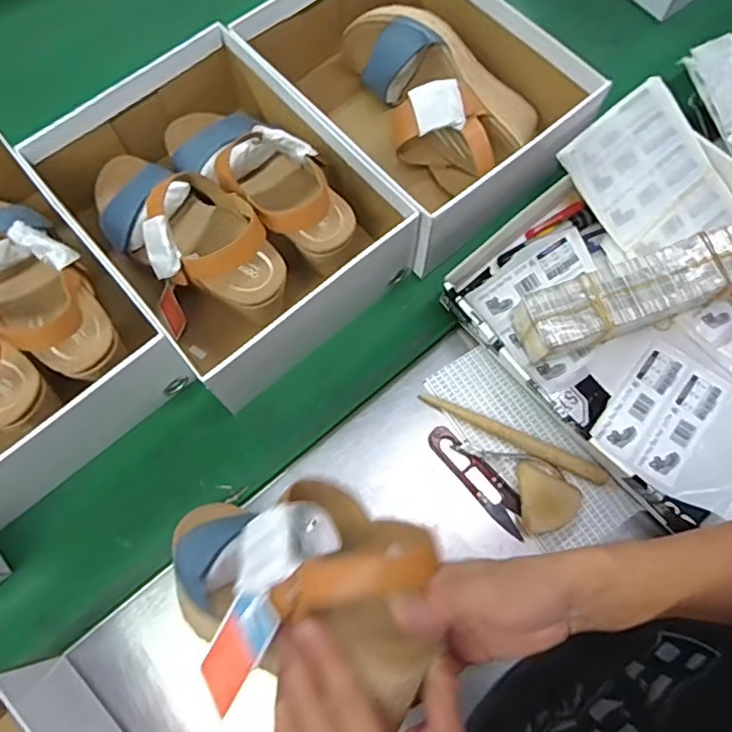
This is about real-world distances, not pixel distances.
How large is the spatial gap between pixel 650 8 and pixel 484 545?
68.6 centimetres

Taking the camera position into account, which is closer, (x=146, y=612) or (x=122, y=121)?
(x=146, y=612)

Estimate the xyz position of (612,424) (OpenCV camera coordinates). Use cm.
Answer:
(22.7, 5.3, 52.8)

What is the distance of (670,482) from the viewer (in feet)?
1.625

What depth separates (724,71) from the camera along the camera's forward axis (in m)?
0.642

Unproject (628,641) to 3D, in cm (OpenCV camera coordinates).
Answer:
(16.2, 17.0, 35.5)

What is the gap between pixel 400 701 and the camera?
32.2cm

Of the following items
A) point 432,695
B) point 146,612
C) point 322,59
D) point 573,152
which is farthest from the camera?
point 322,59

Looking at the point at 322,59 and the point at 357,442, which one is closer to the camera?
the point at 357,442

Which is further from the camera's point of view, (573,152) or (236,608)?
(573,152)

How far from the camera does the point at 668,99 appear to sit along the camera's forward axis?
1.849 feet

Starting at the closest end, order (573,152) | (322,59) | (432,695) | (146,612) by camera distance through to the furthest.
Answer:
(432,695)
(146,612)
(573,152)
(322,59)

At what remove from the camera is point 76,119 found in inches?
21.69

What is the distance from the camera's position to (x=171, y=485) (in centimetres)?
53.4

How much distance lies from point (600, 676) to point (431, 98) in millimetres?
502

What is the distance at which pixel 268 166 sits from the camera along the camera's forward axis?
59.4 centimetres

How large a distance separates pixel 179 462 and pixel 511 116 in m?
0.489

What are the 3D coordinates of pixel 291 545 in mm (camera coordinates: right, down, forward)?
(-43, 104, 333)

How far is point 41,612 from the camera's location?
489mm

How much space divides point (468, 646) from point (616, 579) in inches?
4.04

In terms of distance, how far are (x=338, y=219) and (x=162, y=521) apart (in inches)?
12.63

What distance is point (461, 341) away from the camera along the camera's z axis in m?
0.574

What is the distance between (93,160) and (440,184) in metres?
0.356
